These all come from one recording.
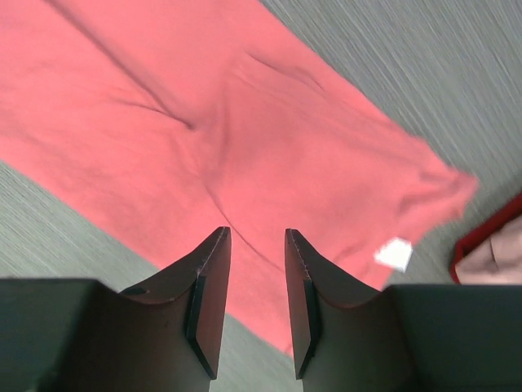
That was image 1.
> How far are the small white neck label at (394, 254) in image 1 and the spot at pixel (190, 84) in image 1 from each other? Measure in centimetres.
Best guess: 25.8 centimetres.
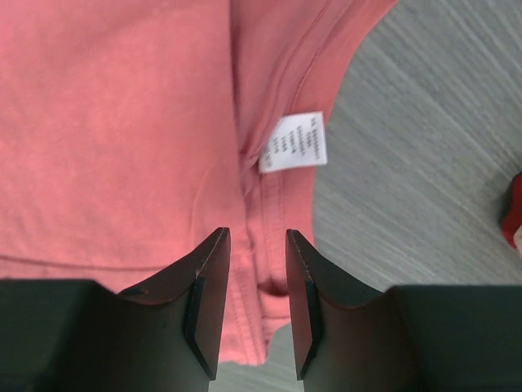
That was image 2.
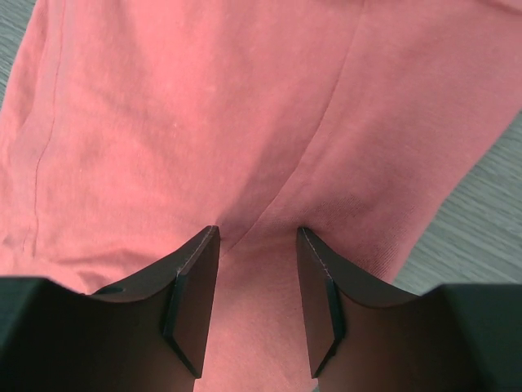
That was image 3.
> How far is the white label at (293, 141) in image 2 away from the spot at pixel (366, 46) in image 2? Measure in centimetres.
5.5 centimetres or so.
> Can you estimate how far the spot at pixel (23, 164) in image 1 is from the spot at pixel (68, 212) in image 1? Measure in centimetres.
It comes to 5.1 centimetres.
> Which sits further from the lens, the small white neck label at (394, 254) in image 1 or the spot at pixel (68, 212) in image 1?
I think the small white neck label at (394, 254) in image 1.
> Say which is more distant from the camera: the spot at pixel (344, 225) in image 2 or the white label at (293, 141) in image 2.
The spot at pixel (344, 225) in image 2 is the farther one.
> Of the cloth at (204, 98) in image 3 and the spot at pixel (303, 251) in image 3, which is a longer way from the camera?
The cloth at (204, 98) in image 3 is the farther one.
